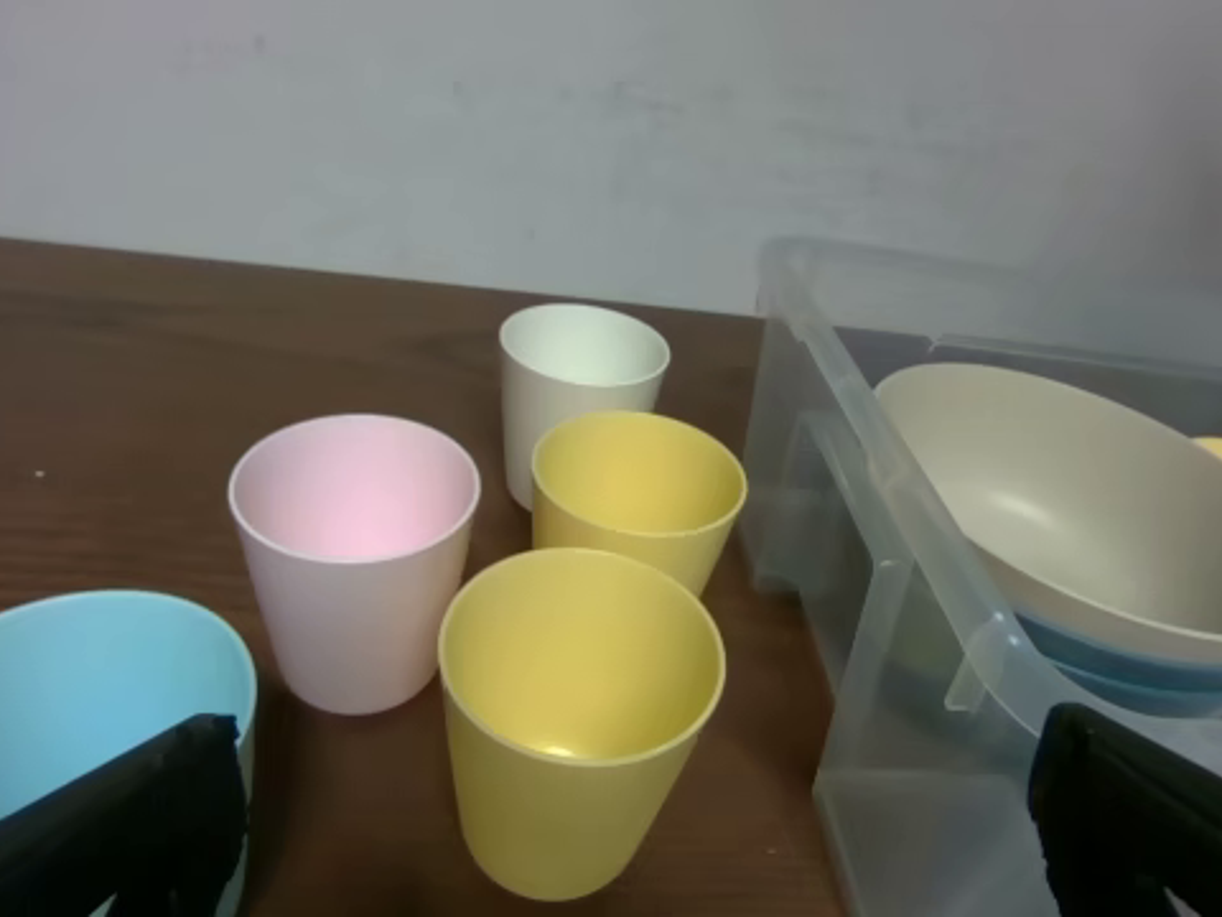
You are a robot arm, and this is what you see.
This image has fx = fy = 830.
With depth measured from the camera, does `depth(the blue cup at column 70, row 676) < depth(the white cup at column 584, row 355)` hold?
A. yes
B. no
A.
Which way should I push the blue cup at column 70, row 676 to get it farther from the white cup at column 584, row 355: left or right, from the camera's view?
A. left
B. right
A.
Left or right: which direction should I push the blue cup at column 70, row 676 to widen its gap from the photo's centre line?
A. right
B. left
B.
Cutting the photo along a vertical line between the pink cup at column 357, row 482 and the white cup at column 584, row 355, which half, left or right, would the pink cup at column 357, row 482 end up in?
A. right
B. left
B.
Would the blue cup at column 70, row 676 lead if the white cup at column 584, row 355 and the blue cup at column 70, row 676 got reeled in toward the camera together?
A. yes
B. no
A.
